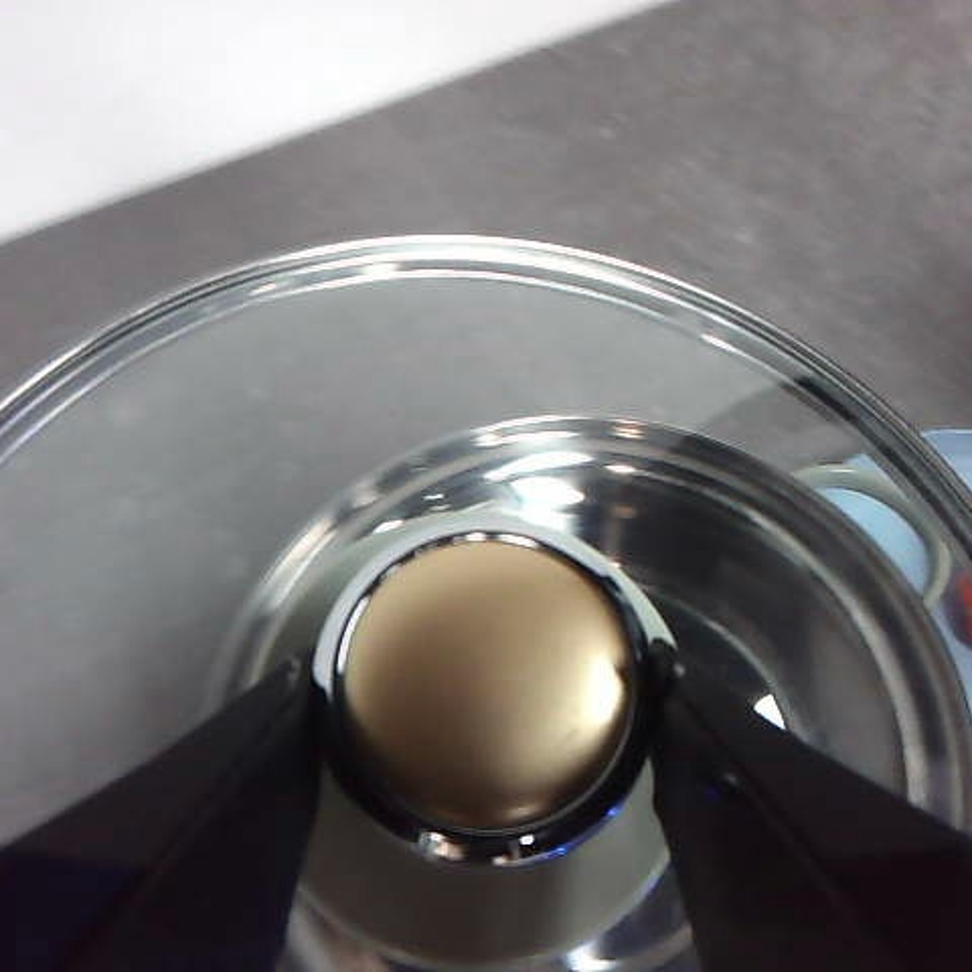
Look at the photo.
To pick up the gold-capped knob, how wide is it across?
About 1.4in.
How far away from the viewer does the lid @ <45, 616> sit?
About 18.8in.
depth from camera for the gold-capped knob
About 4.4in.
